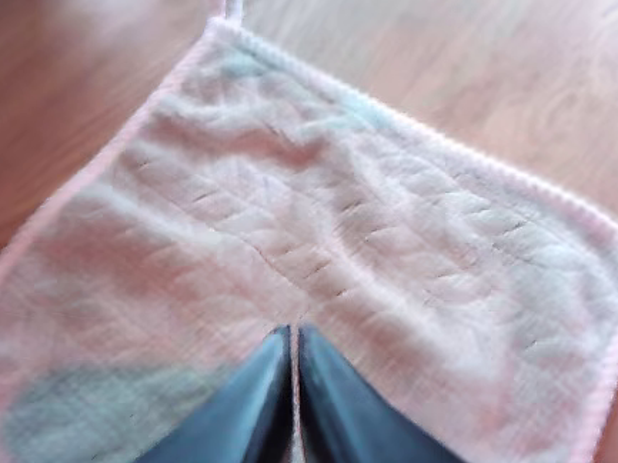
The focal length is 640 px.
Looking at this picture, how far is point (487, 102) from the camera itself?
1.213ft

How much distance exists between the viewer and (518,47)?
0.39m

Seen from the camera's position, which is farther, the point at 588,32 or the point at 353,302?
the point at 588,32

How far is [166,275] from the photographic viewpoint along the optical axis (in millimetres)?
300

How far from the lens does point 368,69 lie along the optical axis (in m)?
0.38

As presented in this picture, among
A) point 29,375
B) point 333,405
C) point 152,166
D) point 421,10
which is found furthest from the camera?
point 421,10

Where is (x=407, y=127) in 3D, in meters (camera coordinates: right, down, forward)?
(0.054, -0.057, 0.356)

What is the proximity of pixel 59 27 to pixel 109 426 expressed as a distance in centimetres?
23.7

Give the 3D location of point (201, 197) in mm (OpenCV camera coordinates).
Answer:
(-54, -17, 322)

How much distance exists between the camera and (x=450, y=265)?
314 millimetres

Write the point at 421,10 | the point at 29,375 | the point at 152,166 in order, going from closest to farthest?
the point at 29,375 → the point at 152,166 → the point at 421,10

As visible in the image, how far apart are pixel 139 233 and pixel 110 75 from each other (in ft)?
0.35

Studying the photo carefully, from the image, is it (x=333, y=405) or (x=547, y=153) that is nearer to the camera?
(x=333, y=405)

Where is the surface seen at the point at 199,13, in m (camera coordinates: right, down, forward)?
(-0.067, -0.133, 0.387)

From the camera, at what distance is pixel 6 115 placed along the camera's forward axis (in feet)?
1.11

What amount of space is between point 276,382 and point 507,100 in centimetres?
30.6

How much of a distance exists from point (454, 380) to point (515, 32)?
8.94 inches

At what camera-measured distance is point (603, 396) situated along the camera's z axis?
0.29 m

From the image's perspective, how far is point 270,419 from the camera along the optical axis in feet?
0.32

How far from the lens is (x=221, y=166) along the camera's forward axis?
13.11 inches

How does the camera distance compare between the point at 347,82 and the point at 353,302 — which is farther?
the point at 347,82

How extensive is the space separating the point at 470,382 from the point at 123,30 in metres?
0.27

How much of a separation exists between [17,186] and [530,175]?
0.865ft
